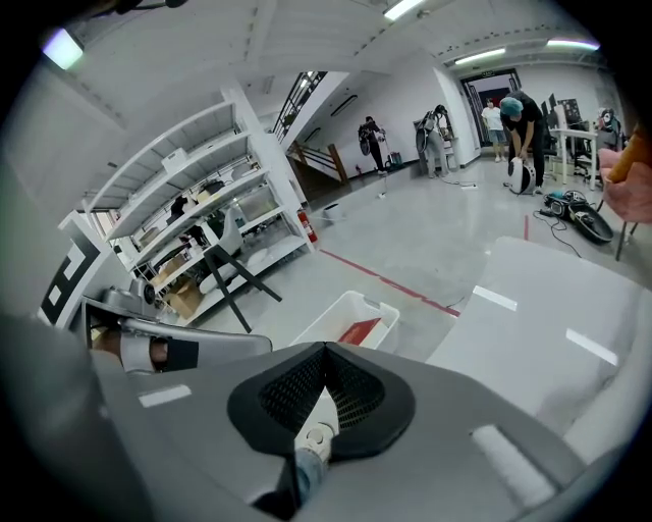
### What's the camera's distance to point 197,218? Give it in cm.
Roughly 140.7 centimetres from the viewpoint.

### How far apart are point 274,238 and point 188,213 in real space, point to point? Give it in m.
About 1.128 metres, straight-line.

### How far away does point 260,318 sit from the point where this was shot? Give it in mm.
Looks like 1125 millimetres.

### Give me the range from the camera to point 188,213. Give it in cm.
About 109.6 centimetres.

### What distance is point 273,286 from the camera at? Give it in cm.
Depth: 146.1 centimetres.

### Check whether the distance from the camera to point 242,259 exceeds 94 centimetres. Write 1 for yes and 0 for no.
1

